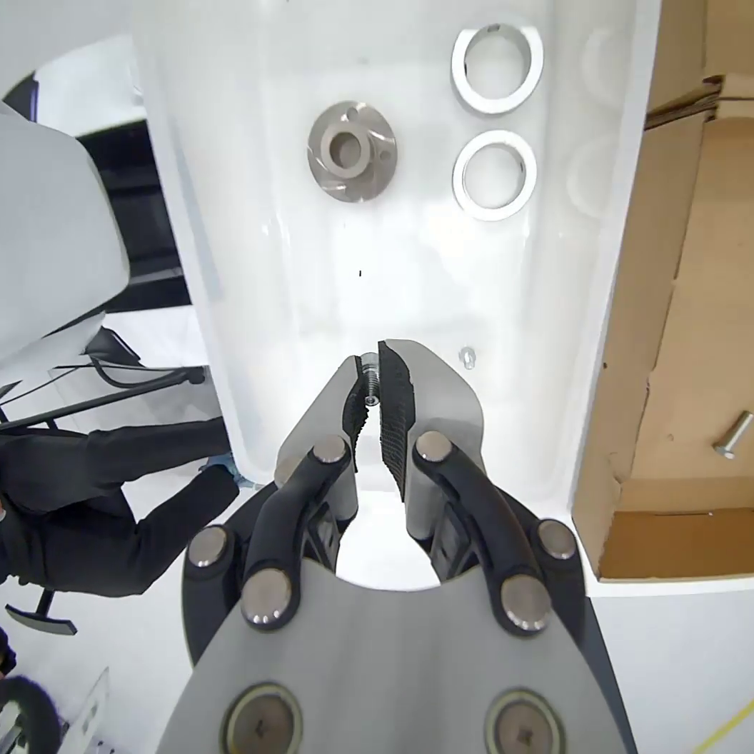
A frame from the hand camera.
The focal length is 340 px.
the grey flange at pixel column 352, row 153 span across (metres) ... 0.054
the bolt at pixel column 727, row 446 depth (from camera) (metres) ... 0.258
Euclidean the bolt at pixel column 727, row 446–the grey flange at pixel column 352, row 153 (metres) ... 0.358
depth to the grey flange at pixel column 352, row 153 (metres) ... 0.199
